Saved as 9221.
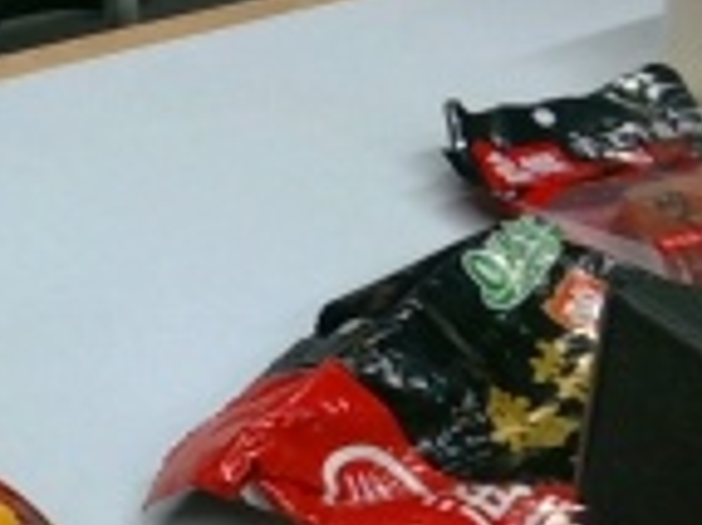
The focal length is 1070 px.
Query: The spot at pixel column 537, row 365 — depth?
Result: The spot at pixel column 537, row 365 sits about 11 inches away.
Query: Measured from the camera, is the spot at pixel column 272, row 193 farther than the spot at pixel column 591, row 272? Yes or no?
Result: yes
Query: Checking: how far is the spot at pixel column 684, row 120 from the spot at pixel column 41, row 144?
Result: Close to 10 inches.
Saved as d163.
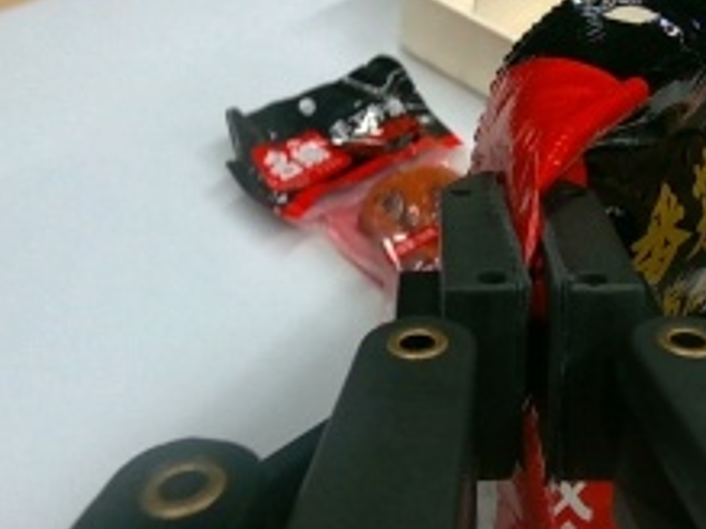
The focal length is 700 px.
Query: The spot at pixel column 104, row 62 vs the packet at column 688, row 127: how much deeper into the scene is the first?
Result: Around 11 inches, I think.
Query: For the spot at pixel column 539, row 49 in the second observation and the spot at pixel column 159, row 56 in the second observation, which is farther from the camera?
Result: It's the spot at pixel column 159, row 56 in the second observation.
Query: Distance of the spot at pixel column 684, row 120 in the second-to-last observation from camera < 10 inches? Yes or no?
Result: no
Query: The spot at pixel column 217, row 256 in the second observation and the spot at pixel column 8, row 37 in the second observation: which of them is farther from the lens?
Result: It's the spot at pixel column 8, row 37 in the second observation.
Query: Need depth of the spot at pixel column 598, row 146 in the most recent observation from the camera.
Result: It's 4 inches away.
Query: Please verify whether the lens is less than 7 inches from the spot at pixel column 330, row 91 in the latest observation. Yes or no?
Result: no
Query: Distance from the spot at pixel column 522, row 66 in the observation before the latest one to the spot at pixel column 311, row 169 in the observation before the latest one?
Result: Best guess: 6 inches.
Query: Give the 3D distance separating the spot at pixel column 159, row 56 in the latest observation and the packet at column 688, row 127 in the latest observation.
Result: That's roughly 13 inches.
